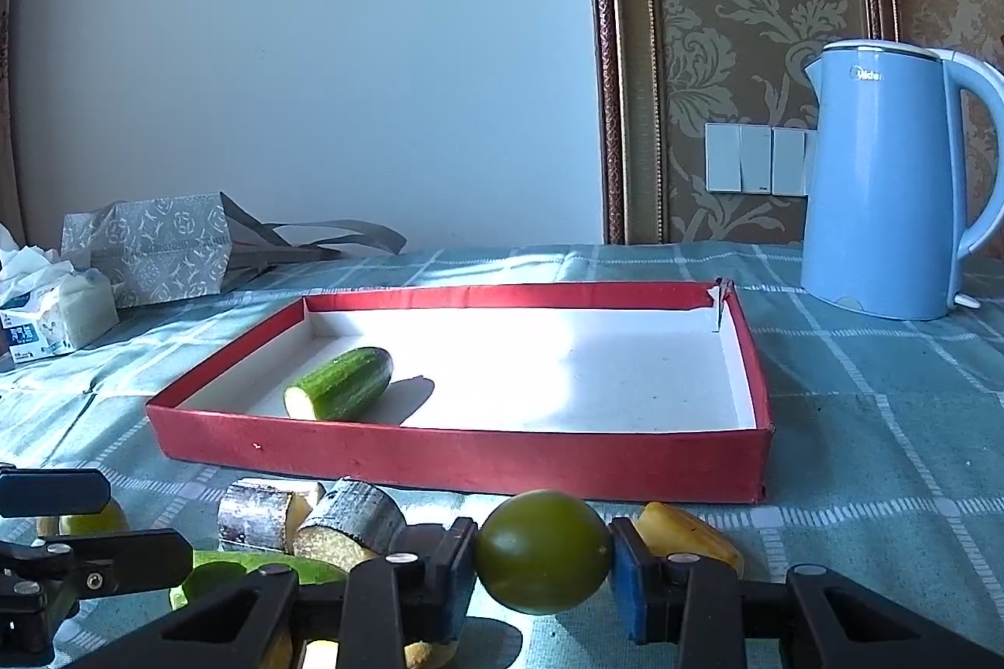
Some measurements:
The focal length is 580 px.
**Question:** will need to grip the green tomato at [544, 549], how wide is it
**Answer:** 31 mm, roughly.

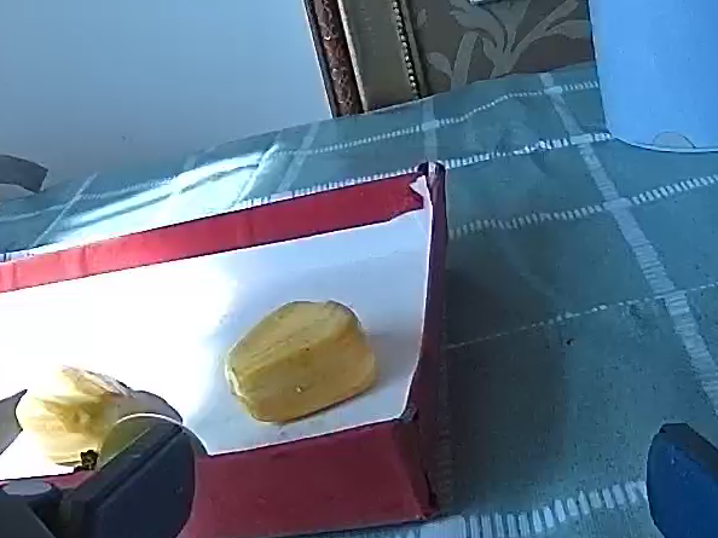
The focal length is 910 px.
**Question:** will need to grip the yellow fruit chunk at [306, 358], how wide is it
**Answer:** 49 mm, roughly.

